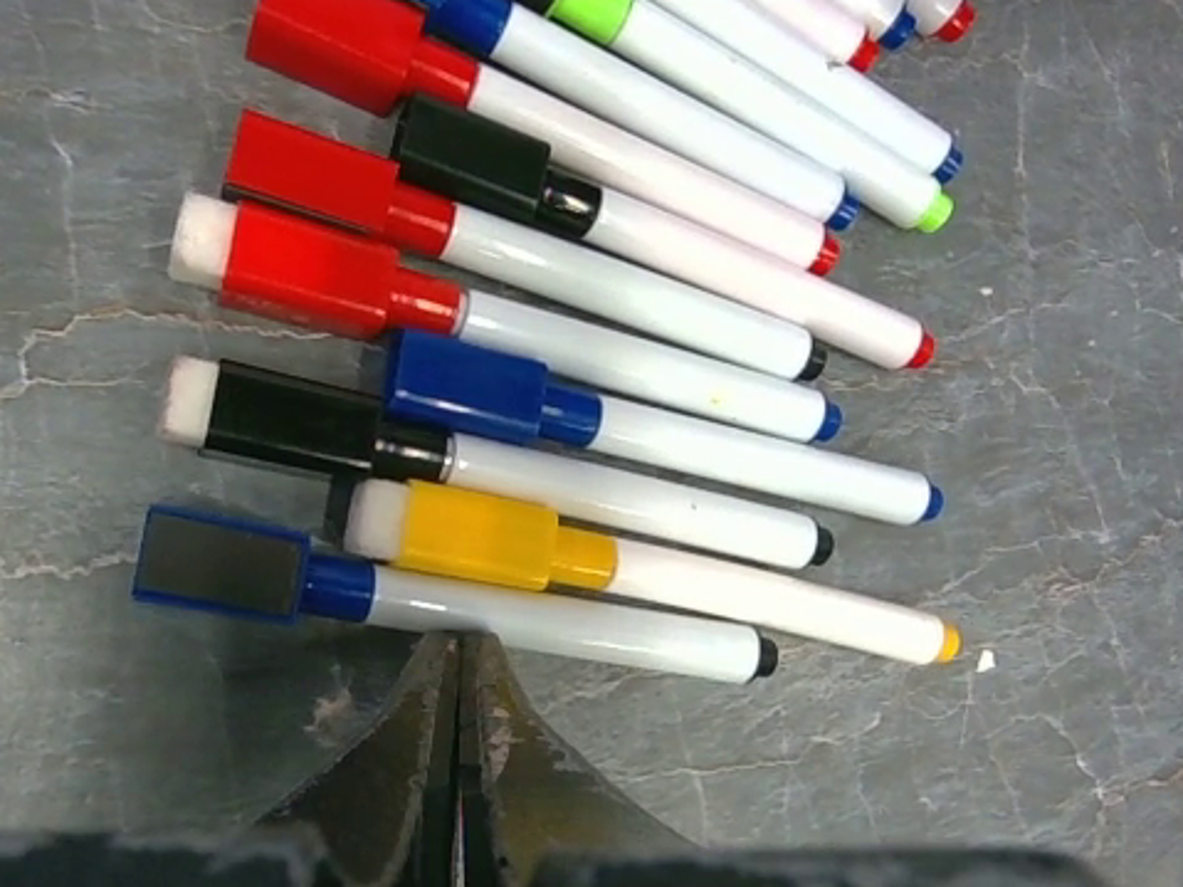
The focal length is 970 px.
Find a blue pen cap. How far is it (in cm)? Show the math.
Position in the image: (472, 16)
Edge pixels: (443, 2), (503, 31)
Apparent size = √((503 - 443)² + (31 - 2)²) = 67 px
Physical size ≈ 1.0 cm
Depth = focal length × physical size / apparent size = 970 × 1.0 / 67 = 14.5 cm
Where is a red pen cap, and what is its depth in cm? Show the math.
Position in the image: (329, 30)
Edge pixels: (260, 0), (471, 90)
Apparent size = √((471 - 260)² + (90 - 0)²) = 229 px
Physical size ≈ 3.3 cm
Depth = focal length × physical size / apparent size = 970 × 3.3 / 229 = 14.0 cm
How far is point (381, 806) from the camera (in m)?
0.08
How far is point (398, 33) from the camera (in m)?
0.14
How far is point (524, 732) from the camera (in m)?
0.10
